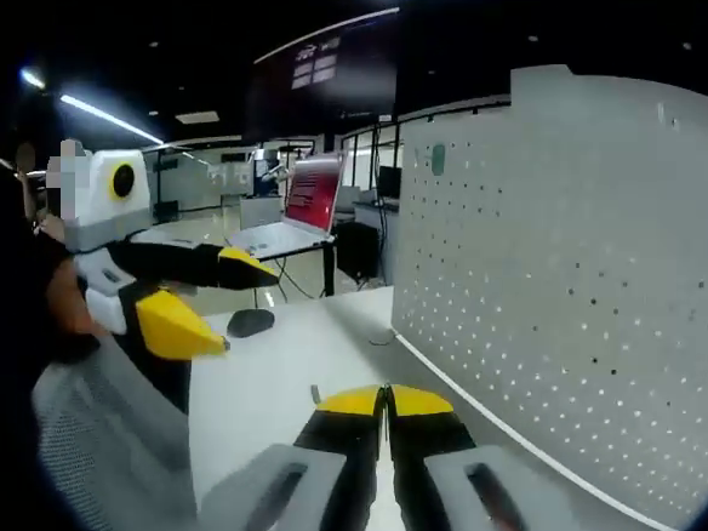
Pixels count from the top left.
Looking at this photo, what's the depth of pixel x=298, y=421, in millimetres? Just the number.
282
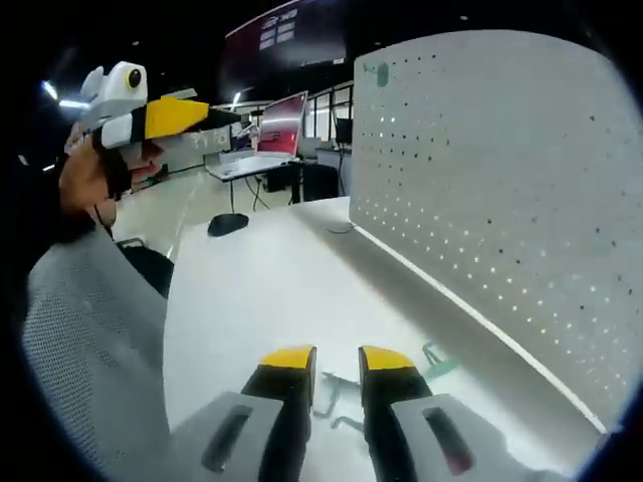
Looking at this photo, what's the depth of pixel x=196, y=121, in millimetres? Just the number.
97
